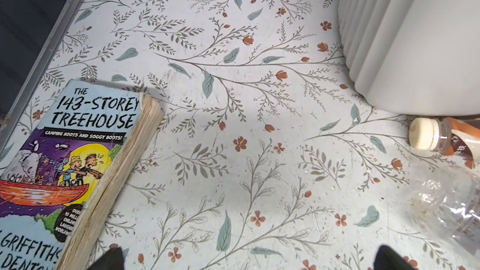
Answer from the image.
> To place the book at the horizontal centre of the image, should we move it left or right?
right
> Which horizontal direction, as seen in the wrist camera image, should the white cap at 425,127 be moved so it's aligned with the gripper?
left
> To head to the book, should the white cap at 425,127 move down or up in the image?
down
